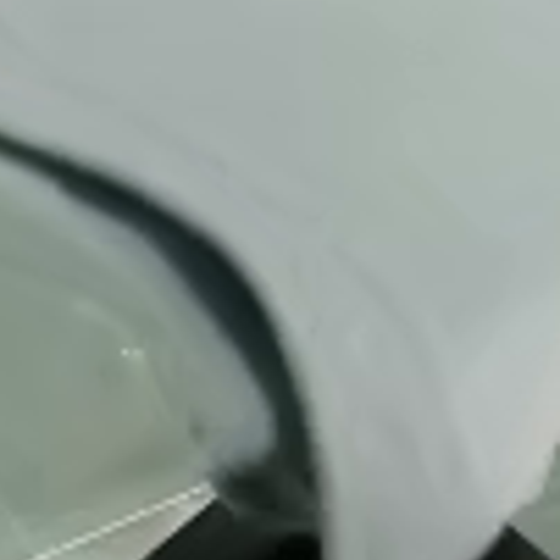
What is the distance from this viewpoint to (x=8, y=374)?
21.5 centimetres

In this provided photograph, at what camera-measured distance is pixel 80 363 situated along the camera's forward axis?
222mm

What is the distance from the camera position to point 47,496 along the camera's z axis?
0.24m

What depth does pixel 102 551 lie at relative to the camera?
25.8 cm

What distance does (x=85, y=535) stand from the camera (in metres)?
0.25

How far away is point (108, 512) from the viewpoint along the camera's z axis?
0.824 feet

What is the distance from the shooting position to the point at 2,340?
209 mm

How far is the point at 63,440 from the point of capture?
232 millimetres

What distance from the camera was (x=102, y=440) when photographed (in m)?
0.24
